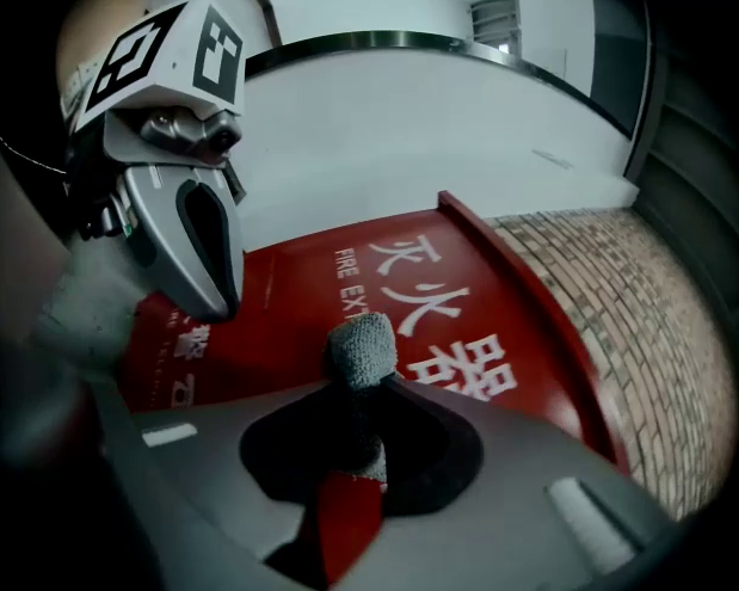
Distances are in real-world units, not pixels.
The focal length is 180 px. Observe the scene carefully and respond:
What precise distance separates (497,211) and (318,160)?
0.577 m

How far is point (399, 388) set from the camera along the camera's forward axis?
0.285ft

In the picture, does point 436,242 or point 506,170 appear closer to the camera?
point 436,242

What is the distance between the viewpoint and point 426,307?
0.136 m

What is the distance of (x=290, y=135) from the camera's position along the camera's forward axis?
356 millimetres

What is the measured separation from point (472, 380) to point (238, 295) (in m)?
0.166

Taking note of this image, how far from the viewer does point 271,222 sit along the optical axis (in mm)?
439

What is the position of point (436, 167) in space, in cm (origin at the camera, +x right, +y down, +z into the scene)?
(18.2, -34.5, 41.0)

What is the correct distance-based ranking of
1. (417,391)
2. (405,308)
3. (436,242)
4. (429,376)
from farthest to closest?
1. (436,242)
2. (405,308)
3. (429,376)
4. (417,391)

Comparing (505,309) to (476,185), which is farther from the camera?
(476,185)

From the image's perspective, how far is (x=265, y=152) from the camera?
0.370 meters

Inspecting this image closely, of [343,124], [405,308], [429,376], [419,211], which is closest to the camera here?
[429,376]

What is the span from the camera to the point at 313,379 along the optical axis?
4.60 inches

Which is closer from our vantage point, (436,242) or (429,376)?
(429,376)

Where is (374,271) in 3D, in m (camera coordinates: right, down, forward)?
(0.004, -0.022, 0.165)

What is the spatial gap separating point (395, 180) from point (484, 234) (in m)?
0.351

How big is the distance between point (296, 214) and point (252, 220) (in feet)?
0.437

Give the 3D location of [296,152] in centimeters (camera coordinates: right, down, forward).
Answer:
(-19.2, -37.7, 38.0)

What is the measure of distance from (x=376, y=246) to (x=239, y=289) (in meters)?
0.132

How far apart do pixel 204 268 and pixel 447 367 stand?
0.531 feet

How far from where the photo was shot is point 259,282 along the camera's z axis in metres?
0.181

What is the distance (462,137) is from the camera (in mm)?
377

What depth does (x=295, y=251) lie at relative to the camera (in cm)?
20.2
